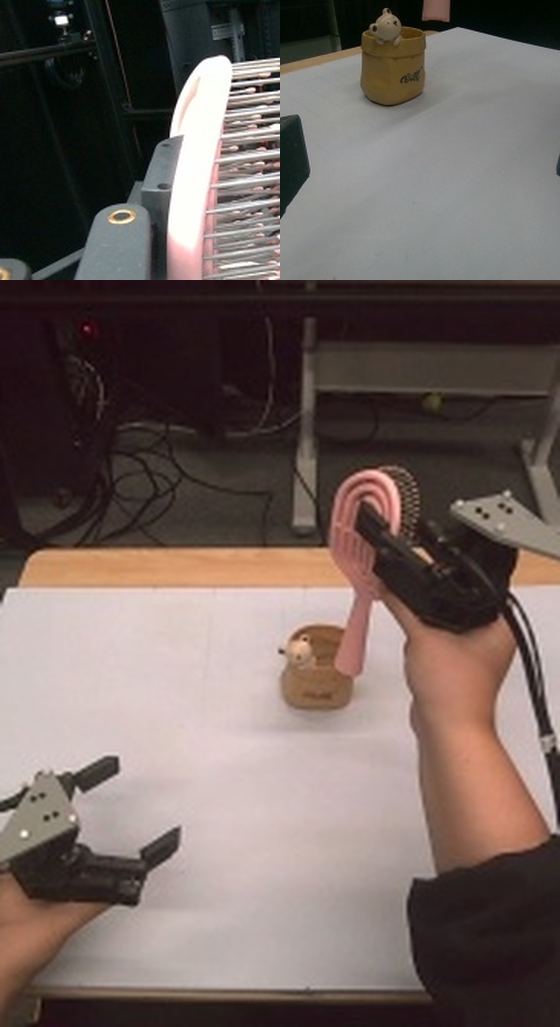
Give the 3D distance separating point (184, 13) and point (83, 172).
2.6 feet.
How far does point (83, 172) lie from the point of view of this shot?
5.0 feet.
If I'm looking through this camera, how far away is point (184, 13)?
4.6 feet.
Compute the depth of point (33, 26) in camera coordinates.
4.3 feet.
